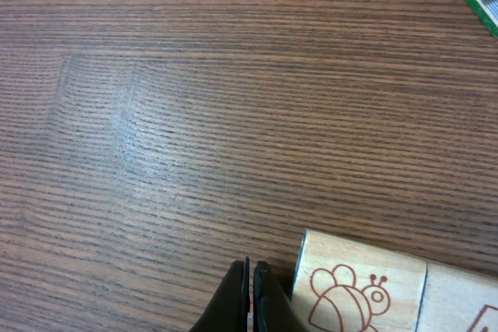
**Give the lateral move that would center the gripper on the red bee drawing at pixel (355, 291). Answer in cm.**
right 2.8

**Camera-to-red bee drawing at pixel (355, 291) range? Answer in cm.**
7.9

